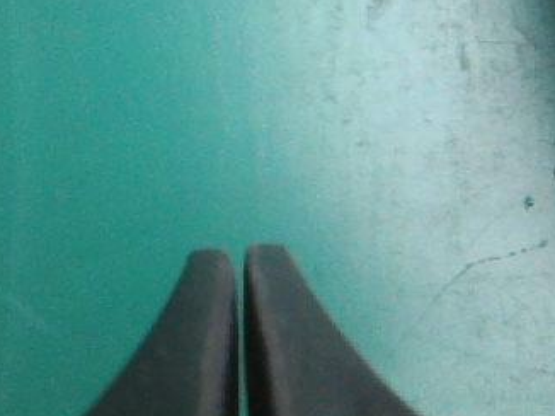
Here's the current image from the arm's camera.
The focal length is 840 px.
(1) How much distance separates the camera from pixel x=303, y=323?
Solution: Approximately 10 cm
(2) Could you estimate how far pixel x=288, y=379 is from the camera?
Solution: Approximately 9 cm
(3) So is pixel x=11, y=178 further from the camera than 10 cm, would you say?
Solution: Yes
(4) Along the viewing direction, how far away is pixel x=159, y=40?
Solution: Approximately 26 cm
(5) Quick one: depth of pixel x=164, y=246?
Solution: Approximately 26 cm
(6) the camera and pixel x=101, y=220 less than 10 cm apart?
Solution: No
